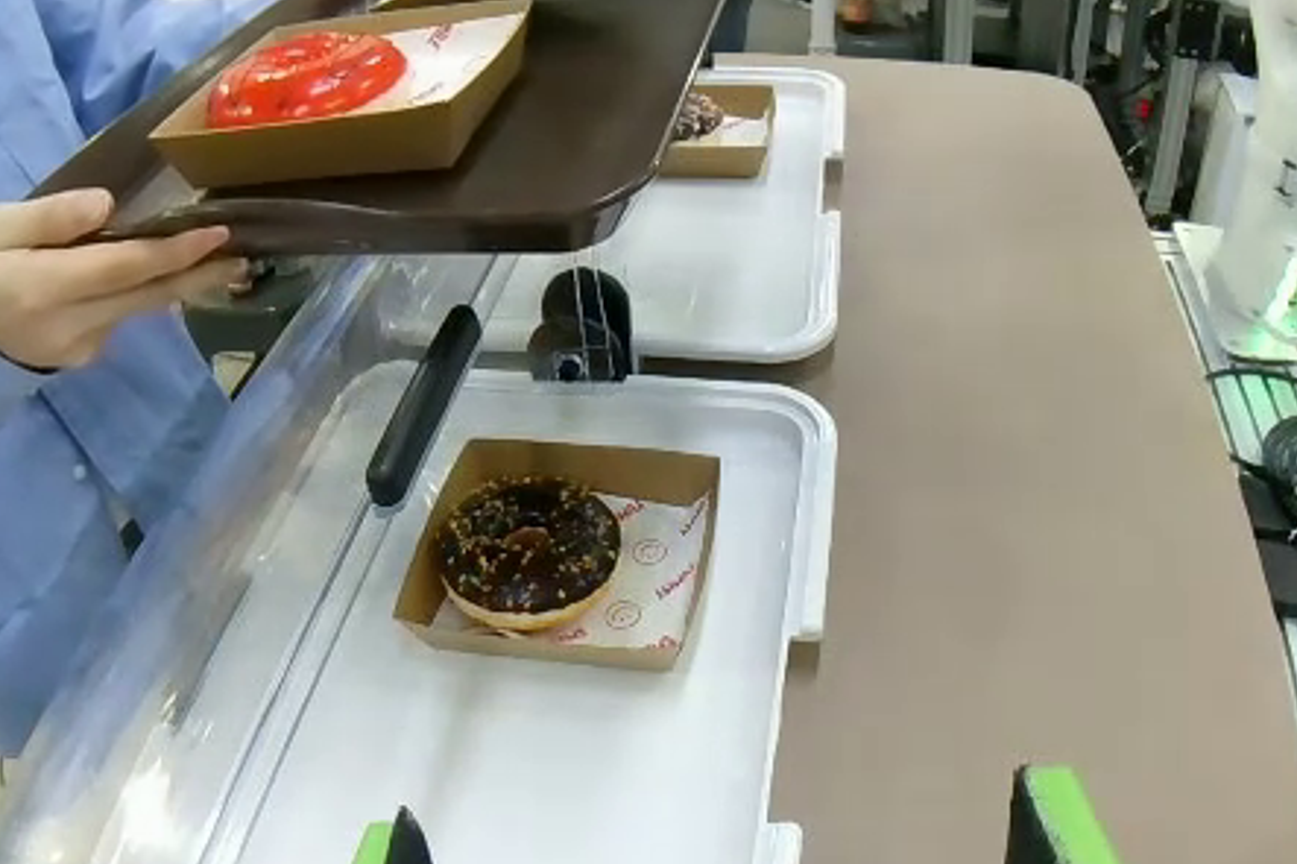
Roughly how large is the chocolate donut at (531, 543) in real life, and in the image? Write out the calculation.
Physical span ≈ 9.5 cm
Edge pixels: (437, 553), (619, 553)
Apparent span = 619 - 437 = 182 px
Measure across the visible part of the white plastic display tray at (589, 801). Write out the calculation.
Physical span ≈ 23.6 cm
Edge pixels: (251, 753), (764, 804)
Apparent span = sqrt((764 - 251)^2 + (804 - 753)^2) = 516 px
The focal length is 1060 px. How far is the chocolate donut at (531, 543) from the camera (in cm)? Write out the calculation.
Distance = focal length * physical span / apparent span = 1060 * 9.5 / 182 = 55.3 cm
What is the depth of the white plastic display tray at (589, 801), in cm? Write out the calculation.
Distance = focal length * physical span / apparent span = 1060 * 23.6 / 516 = 48.5 cm
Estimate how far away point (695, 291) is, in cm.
74.9
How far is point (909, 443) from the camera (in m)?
0.662
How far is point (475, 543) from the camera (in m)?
0.546
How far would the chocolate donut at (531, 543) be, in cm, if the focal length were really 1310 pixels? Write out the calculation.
Distance = focal length * physical span / apparent span = 1310 * 9.5 / 182 = 68.4 cm
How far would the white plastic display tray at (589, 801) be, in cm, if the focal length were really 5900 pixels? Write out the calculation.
Distance = focal length * physical span / apparent span = 5900 * 23.6 / 516 = 269.8 cm
